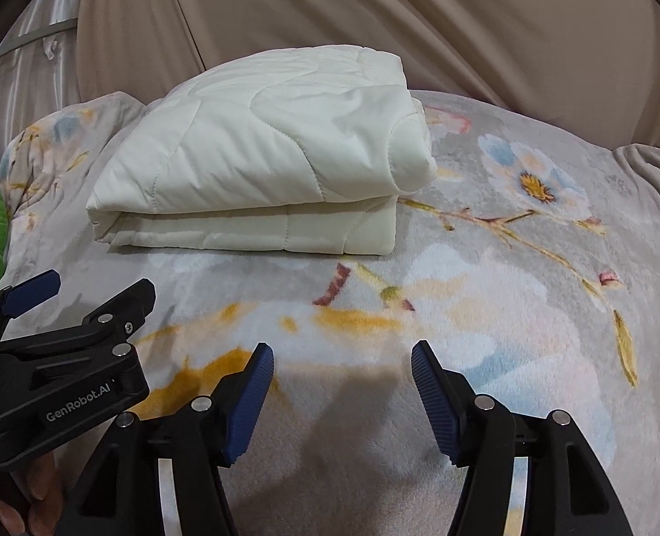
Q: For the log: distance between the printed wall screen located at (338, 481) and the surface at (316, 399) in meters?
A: Not found
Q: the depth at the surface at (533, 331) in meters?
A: 0.14 metres
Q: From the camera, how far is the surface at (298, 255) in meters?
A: 0.19 metres
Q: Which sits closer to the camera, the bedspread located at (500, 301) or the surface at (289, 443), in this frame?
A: The surface at (289, 443)
